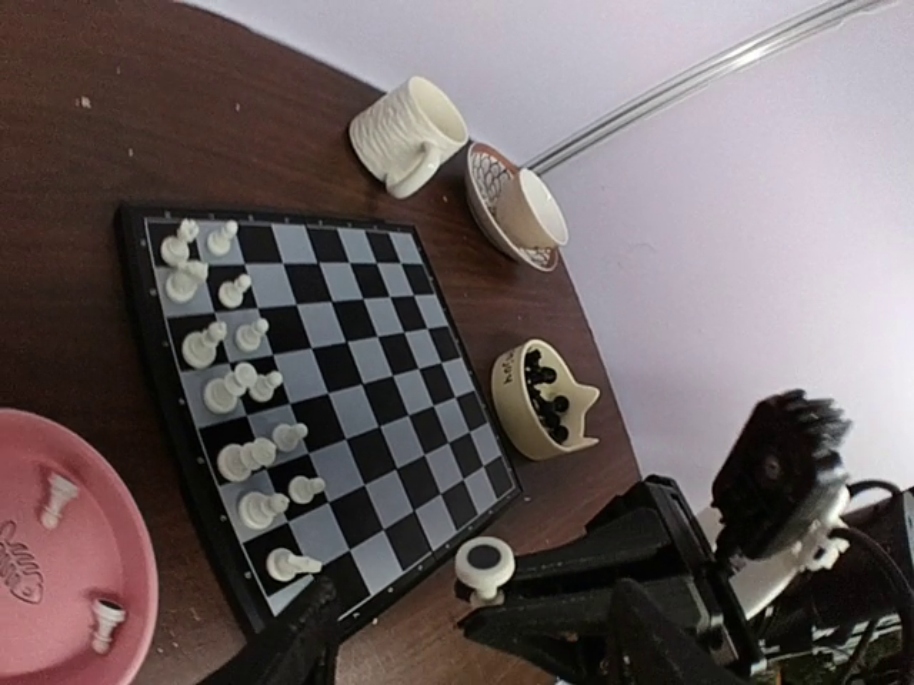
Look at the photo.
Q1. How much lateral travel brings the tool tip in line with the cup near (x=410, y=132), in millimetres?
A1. left by 61

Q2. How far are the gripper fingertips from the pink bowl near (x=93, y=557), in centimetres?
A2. 18.4

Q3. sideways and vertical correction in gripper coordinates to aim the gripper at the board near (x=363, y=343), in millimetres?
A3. left by 81, down by 45

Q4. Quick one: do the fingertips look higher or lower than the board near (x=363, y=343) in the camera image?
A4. lower

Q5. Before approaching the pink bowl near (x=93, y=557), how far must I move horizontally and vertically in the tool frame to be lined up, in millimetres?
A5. left by 169, down by 59

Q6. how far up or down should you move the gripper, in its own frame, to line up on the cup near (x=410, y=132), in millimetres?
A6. up by 108

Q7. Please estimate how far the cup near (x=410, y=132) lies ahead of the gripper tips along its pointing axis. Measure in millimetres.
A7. 407

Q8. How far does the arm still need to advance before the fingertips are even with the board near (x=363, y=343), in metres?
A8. 0.252

